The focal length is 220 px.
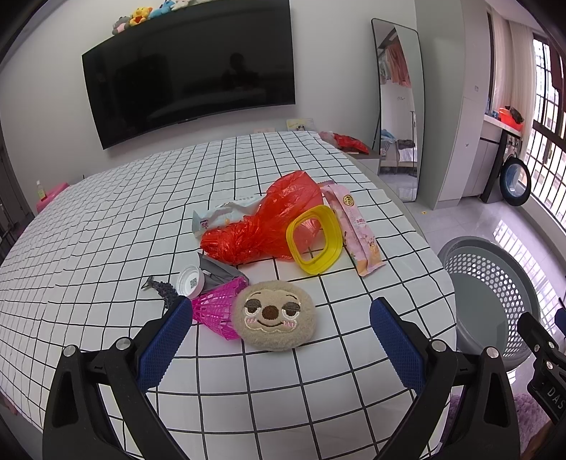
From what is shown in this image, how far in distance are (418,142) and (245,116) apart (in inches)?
51.84

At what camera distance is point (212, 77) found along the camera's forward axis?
1.059 m

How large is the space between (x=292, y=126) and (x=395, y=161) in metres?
0.807

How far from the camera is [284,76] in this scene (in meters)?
1.140

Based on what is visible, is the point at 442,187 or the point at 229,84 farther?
the point at 442,187

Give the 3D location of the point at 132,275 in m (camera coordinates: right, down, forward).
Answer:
(-0.216, 0.063, 0.258)

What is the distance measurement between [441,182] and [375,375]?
69.88 inches

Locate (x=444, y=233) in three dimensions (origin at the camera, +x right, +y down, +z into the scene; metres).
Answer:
(1.196, 0.017, 1.322)

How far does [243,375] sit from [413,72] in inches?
74.66

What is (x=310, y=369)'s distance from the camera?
0.168 meters

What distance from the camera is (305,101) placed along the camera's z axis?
130.4 centimetres

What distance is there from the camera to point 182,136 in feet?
4.271

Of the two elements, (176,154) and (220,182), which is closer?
(220,182)

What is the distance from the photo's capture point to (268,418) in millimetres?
133

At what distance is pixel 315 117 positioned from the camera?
139.2cm

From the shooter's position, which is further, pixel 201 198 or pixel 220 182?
pixel 220 182

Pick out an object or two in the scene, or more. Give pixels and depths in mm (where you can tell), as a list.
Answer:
- crumpled red plastic bag (267, 218): 246 mm
- grey wrapper (219, 271): 235 mm
- yellow square-ish ring (314, 240)
- white packet (224, 217): 272 mm
- pink snack wrapper (357, 229): 250 mm
- bed (102, 226): 358 mm

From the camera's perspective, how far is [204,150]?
0.616m
